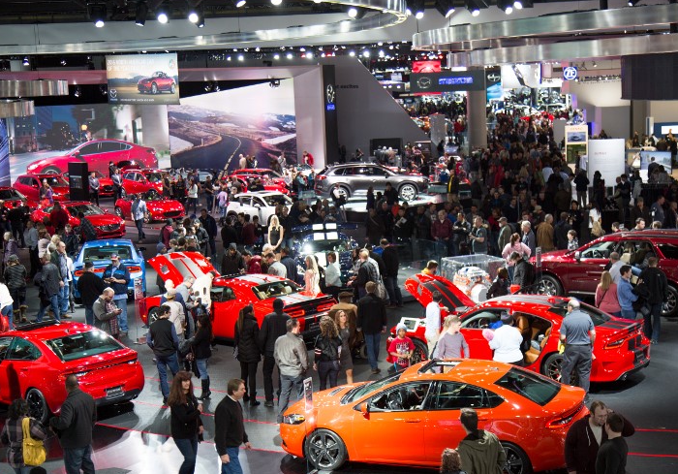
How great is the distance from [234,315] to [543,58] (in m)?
6.71

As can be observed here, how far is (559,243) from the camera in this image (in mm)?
21124

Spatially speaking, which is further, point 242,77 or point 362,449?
point 242,77

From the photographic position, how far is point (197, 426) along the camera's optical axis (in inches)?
391

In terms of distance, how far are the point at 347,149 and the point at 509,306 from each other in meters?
31.8

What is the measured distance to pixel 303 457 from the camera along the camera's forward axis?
10889 mm

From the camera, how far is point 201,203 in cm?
3928

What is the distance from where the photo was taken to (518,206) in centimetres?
2579

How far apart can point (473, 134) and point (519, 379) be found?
36.1 meters

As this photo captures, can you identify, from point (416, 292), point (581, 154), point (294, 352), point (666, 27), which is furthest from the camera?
point (581, 154)

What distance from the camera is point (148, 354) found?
16.4 m

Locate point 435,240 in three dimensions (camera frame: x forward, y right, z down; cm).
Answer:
(2158, 218, 9)

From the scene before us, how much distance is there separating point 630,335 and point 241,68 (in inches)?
1278

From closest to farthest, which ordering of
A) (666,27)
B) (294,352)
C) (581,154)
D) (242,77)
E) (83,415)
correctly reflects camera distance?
(83,415)
(294,352)
(666,27)
(581,154)
(242,77)

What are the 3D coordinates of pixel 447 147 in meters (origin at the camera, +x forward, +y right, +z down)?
(45.88, 5.25, -4.29)

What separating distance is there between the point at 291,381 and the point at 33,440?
3455 mm

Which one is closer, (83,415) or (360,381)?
(83,415)

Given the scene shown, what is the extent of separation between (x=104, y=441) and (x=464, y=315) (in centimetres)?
535

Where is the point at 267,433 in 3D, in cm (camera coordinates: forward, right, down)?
(1212, -90, 249)

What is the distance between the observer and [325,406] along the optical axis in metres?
10.9

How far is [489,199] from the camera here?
25.1 meters

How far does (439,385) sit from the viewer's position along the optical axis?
1036 cm

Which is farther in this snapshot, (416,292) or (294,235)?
(294,235)
